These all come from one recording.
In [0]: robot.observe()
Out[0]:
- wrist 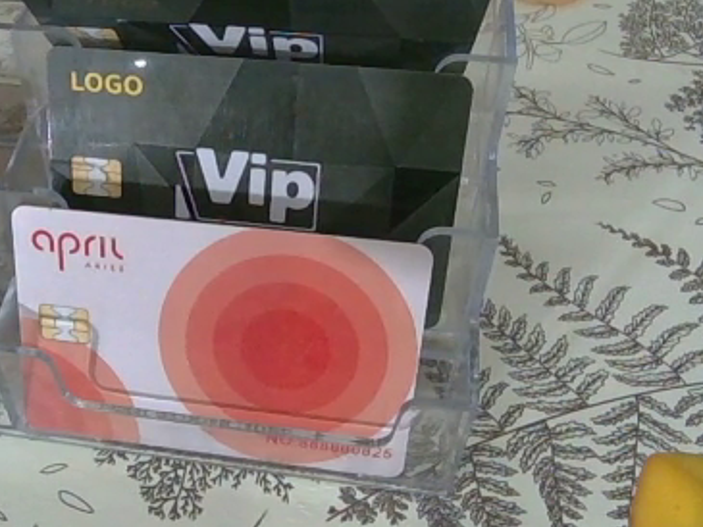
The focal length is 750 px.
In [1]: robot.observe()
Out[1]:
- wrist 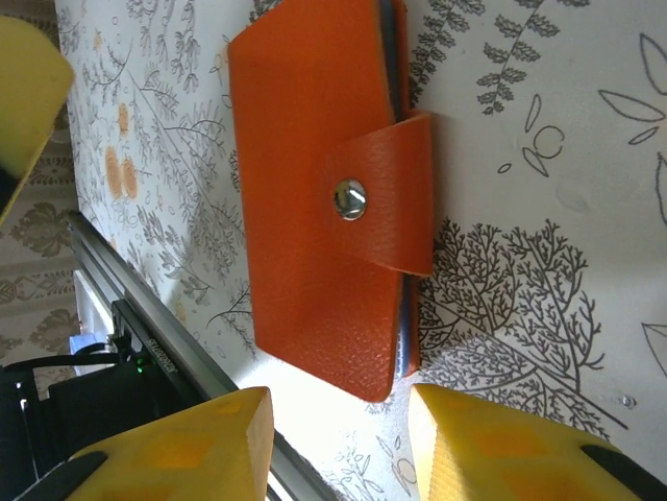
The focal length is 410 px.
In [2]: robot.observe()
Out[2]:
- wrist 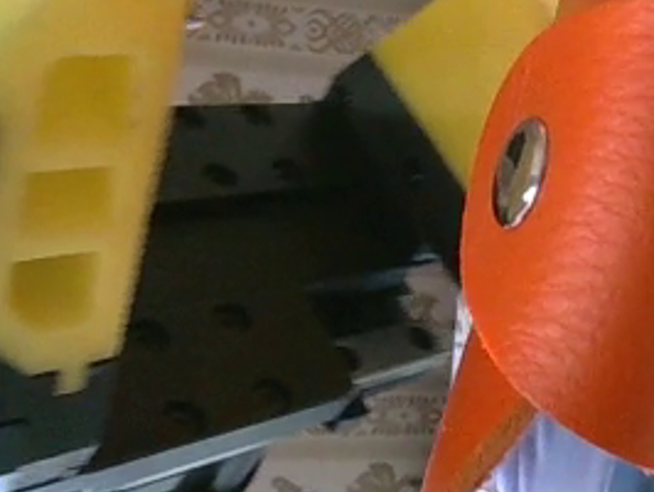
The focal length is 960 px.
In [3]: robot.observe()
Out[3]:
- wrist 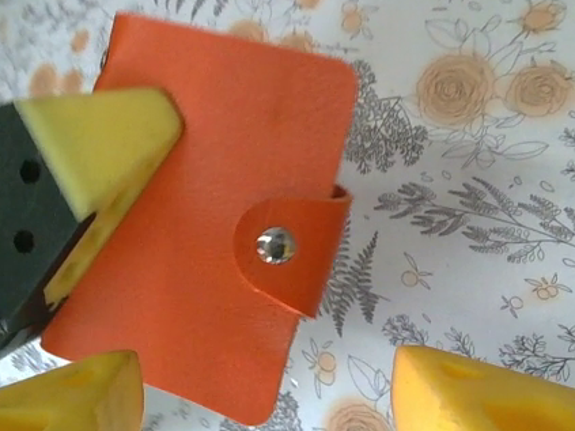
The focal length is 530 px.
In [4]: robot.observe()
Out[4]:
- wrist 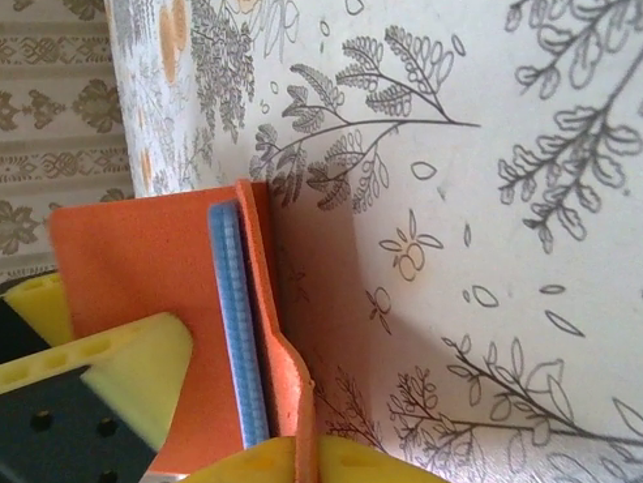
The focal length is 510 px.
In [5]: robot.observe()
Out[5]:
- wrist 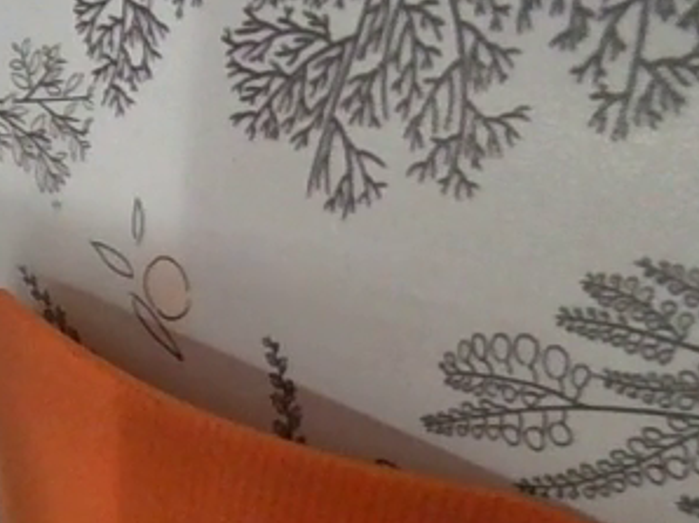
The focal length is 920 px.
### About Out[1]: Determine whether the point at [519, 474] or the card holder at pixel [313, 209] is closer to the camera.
the point at [519, 474]

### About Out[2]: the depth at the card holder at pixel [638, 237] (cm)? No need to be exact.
approximately 7 centimeters

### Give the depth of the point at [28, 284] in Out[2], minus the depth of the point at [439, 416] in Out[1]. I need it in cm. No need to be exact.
4 centimeters

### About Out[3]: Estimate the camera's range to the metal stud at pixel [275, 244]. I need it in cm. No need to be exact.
approximately 14 centimeters

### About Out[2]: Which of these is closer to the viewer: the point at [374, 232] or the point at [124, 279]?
the point at [124, 279]

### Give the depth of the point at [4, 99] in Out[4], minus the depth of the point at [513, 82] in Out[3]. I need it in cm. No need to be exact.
34 centimeters

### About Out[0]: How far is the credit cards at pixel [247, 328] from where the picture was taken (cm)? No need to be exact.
approximately 15 centimeters

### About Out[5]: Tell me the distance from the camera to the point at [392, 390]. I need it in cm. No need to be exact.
approximately 9 centimeters

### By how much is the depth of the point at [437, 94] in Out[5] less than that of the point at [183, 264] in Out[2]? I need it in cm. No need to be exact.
8 centimeters

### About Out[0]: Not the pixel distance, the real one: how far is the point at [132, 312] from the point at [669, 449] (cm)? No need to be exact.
approximately 12 centimeters

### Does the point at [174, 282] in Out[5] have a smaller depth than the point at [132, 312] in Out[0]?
yep

